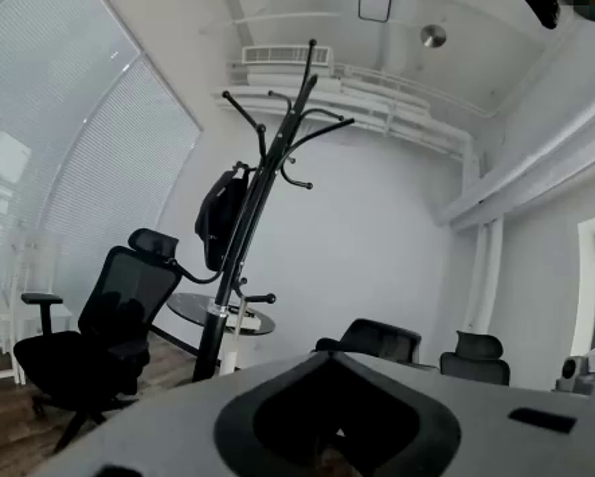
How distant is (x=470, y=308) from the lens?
121.0cm

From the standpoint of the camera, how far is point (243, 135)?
239.7 centimetres

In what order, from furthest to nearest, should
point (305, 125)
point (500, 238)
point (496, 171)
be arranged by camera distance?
1. point (305, 125)
2. point (500, 238)
3. point (496, 171)

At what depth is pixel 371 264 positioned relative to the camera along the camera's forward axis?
176.7 centimetres

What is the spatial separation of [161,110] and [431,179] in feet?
9.032

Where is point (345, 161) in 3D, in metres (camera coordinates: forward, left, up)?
(2.088, -0.505, 0.836)

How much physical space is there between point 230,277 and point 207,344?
17.0 cm

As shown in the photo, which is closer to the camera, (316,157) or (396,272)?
(396,272)

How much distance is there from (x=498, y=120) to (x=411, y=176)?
1086mm

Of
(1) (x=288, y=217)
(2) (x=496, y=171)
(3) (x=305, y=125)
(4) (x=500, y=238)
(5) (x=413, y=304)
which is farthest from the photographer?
(3) (x=305, y=125)

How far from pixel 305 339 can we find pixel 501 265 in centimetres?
184.5

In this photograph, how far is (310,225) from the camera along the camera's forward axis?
1.979 metres

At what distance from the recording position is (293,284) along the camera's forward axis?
6.119 ft

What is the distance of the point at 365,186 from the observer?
197.1 cm

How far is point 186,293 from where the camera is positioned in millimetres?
1535

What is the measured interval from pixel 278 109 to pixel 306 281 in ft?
6.087

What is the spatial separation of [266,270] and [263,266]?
4.9 centimetres

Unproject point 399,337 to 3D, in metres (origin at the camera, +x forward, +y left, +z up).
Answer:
(0.678, -0.395, -0.393)

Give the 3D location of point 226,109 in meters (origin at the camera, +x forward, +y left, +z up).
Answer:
(2.309, 0.918, 1.602)

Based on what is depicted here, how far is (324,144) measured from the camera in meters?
2.204

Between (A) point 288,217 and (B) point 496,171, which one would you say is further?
(A) point 288,217

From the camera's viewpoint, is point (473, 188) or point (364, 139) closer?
point (473, 188)

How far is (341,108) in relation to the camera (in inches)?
73.14
